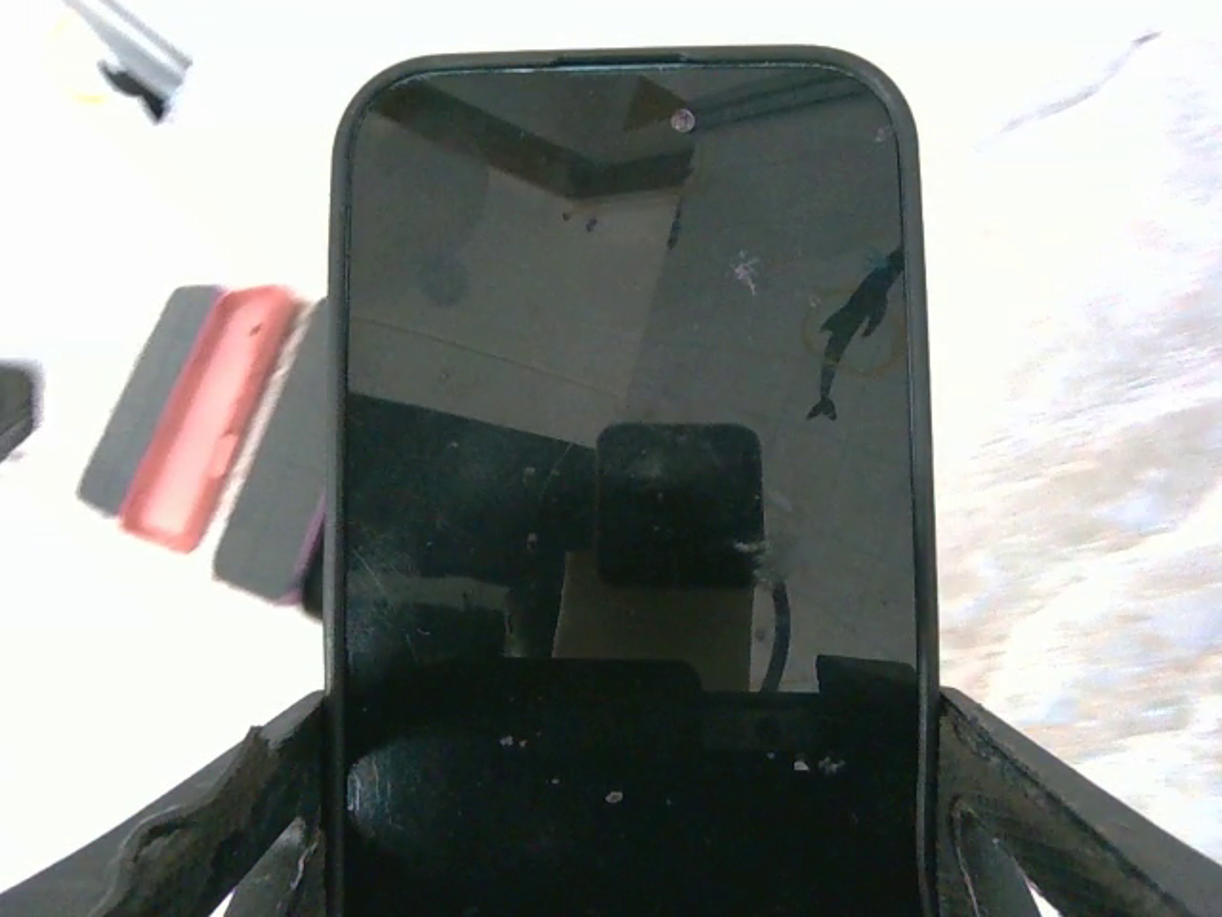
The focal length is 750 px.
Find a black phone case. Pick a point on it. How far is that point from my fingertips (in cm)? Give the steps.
Where the fingertips would meet: at (634, 732), depth ~ 9.5 cm
Black phone case: at (117, 457), depth ~ 43.5 cm
Forward = object depth - fingertip depth = 43.5 - 9.5 = 34.0 cm
Right of the fingertips ~ -29.7 cm
Down from the fingertips ~ -3.6 cm
Distance = sqrt(forward**2 + right**2 + down**2) = sqrt(34.0**2 + (-29.7)**2 + (-3.6)**2) = 45.3 cm
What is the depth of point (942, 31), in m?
0.244
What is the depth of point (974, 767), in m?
0.079
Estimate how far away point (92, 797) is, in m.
0.339
